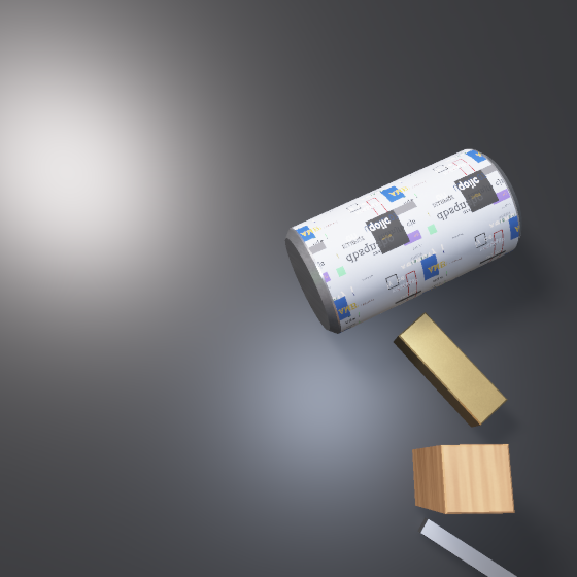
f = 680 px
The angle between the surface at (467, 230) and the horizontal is 30 deg.
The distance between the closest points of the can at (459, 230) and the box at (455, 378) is 0.011 m.
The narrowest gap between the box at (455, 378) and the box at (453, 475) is 0.013 m.
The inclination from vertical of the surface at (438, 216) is 83 deg.
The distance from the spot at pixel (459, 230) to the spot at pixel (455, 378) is 0.085 m.
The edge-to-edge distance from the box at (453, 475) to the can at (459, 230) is 0.076 m.
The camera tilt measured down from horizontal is 75 deg.
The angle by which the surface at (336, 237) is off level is 16 deg.
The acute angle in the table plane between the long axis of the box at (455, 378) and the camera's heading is 41 deg.
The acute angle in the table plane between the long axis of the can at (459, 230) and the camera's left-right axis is 26 deg.
